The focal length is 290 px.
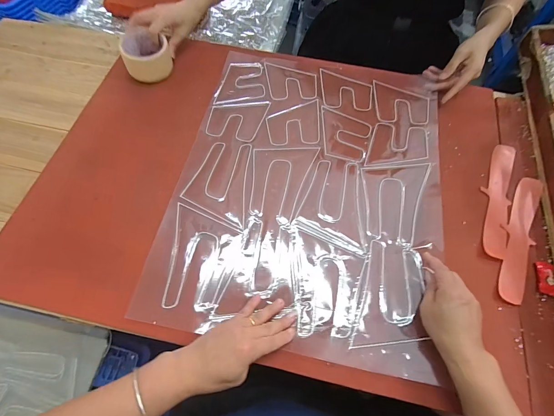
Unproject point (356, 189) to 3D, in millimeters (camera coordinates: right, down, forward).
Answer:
(136, -32, 499)

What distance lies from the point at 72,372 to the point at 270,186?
0.586 meters

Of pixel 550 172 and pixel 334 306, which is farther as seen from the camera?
pixel 550 172

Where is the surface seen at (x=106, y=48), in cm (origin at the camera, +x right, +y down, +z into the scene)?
(-38.0, -35.6, 64.7)

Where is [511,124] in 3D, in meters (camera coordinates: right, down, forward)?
(0.456, -0.162, 0.565)

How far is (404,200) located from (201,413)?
0.465m

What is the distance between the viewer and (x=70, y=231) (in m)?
0.489

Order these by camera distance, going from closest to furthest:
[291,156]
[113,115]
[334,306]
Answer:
[334,306]
[291,156]
[113,115]

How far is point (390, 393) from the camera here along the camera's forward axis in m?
0.365

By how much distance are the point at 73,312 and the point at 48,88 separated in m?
0.464

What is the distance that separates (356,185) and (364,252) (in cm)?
12.0

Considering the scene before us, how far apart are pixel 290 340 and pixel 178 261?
20.0 centimetres

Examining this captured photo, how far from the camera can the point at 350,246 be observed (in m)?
0.457

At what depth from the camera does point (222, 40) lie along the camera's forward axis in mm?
766

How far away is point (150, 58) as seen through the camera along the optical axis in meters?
0.584

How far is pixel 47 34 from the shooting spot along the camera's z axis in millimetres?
673

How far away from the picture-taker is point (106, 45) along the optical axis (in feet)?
2.127

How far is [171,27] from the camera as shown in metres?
0.607

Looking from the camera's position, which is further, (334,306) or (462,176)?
(462,176)

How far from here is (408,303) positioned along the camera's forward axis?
41.7 cm

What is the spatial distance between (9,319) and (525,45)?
1280 mm

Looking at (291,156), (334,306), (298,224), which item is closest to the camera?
(334,306)

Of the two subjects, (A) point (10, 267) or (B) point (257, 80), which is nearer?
(A) point (10, 267)
